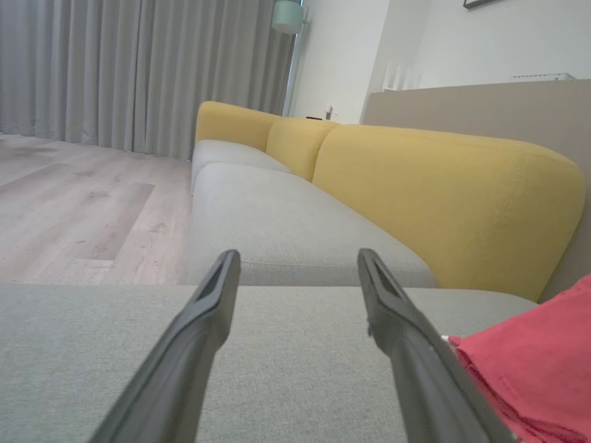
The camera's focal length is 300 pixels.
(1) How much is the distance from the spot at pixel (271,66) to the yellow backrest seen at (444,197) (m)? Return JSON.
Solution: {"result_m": 3.146}
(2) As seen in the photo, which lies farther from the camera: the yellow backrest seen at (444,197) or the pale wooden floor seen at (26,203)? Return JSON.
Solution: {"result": "pale wooden floor"}
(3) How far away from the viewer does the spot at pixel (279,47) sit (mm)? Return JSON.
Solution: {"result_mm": 3351}
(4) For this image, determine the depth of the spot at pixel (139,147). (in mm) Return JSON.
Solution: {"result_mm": 3239}
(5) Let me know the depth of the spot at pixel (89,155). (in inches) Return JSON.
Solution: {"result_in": 102.5}
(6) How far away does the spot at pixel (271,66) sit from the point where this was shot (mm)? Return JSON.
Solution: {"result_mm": 3389}
